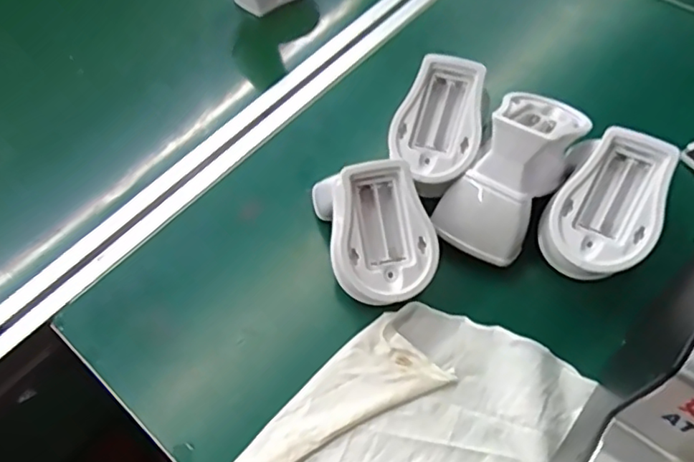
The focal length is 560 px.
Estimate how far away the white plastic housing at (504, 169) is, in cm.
39.3
